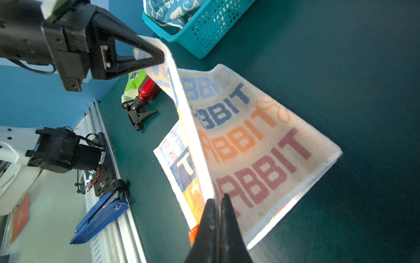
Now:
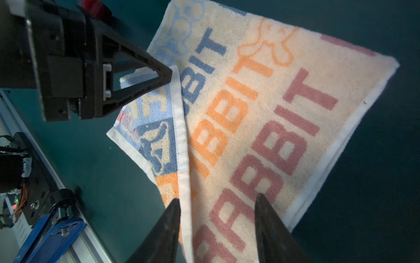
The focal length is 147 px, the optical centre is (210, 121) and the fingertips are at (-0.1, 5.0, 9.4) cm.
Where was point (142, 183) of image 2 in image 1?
[167, 190]
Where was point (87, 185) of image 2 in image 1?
[134, 181]
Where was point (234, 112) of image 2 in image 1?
[245, 141]
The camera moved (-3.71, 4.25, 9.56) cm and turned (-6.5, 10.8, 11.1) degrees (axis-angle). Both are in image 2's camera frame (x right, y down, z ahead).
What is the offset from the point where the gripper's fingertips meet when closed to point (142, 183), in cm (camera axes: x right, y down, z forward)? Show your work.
In image 1: (167, 190)
Lens distortion: small
Without the rotation = (167, 190) rotated by (6.5, -10.8, -11.1) degrees = (151, 184)
Shift in x = 151 - 142 = 9 px, too small to triangulate
Depth ≈ 19.8 cm
Right of the camera ≈ -9.2 cm
Down from the camera ≈ 7.9 cm
Offset = (right, down, depth) - fingertips = (-9.2, 7.9, 19.8) - (-0.1, 5.0, 9.4) = (-9.1, 2.9, 10.4) cm
If I closed now, would that point be between the fingertips? no
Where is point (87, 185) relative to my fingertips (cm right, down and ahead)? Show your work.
In image 1: (134, 181)
Lens distortion: small, but non-square pixels can throw off triangulation
Depth ≈ 23.3 cm
Right of the camera ≈ -19.6 cm
Down from the camera ≈ 9.5 cm
Offset = (right, down, depth) - fingertips = (-19.6, 9.5, 23.3) - (-0.1, 5.0, 9.4) = (-19.5, 4.5, 13.9) cm
If I closed now, would that point be between the fingertips? no
